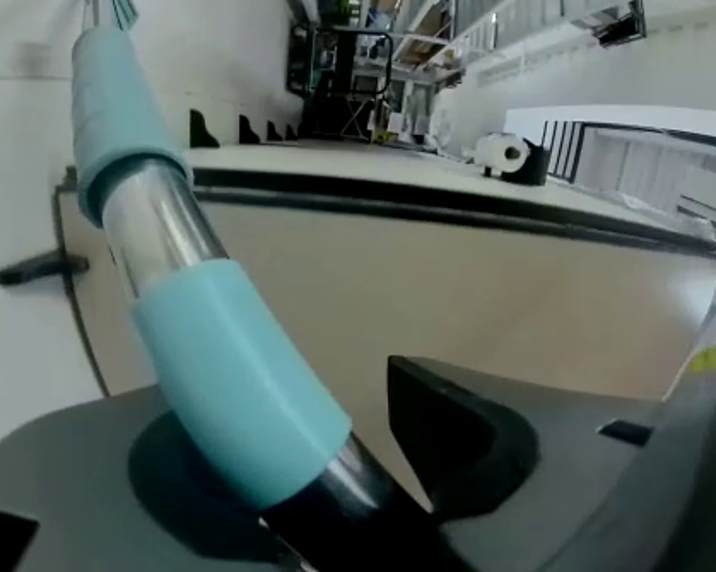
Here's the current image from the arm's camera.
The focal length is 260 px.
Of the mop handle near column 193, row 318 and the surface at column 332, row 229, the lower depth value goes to the mop handle near column 193, row 318.
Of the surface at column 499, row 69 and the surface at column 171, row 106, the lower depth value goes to the surface at column 171, row 106.
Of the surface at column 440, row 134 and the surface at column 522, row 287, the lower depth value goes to the surface at column 522, row 287.
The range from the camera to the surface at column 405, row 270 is 33.4 cm.
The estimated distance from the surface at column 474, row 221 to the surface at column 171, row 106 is 83.4 cm.
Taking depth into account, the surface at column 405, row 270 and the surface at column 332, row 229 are 10.9 cm apart.
